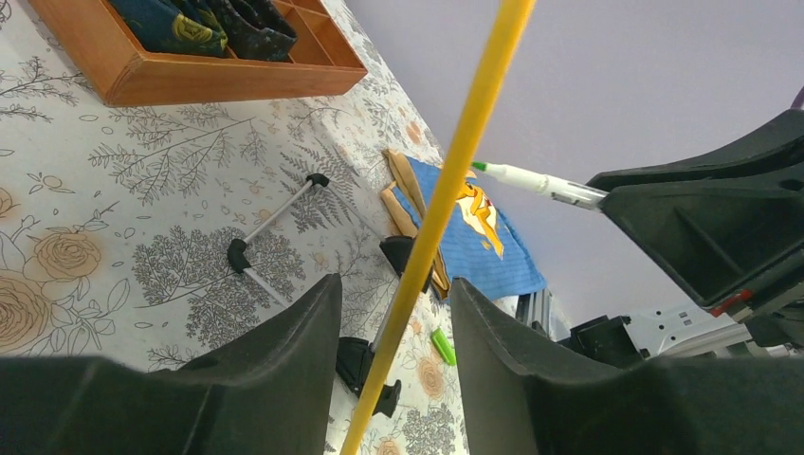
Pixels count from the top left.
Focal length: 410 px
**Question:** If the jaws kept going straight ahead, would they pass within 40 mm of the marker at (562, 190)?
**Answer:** no

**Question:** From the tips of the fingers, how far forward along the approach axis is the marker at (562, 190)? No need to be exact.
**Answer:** 5 cm

